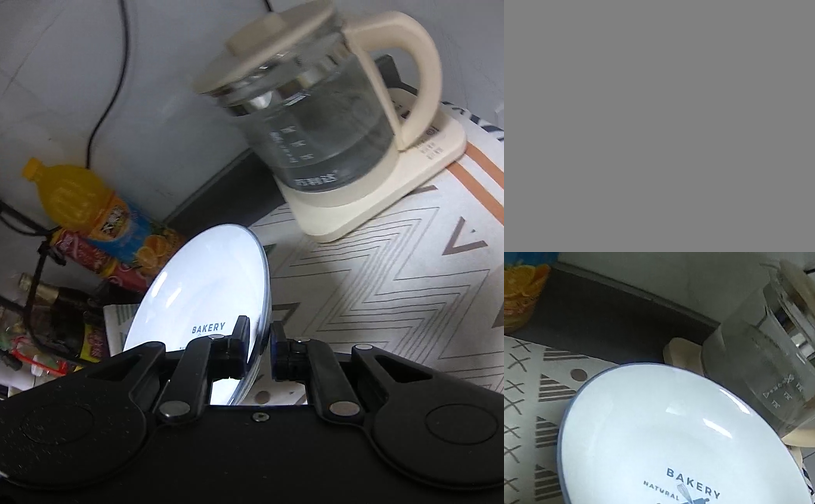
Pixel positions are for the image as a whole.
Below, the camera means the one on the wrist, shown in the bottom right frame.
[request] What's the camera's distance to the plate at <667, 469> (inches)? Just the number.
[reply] 7.8
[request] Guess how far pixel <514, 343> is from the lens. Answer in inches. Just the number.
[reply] 12.2
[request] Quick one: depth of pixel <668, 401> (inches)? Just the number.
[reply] 8.6
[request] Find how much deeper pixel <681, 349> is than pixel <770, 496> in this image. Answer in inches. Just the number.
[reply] 8.5
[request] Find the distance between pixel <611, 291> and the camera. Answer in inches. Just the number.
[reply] 15.6
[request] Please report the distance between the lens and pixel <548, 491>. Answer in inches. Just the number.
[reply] 9.9
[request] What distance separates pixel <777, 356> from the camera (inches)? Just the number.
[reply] 12.4
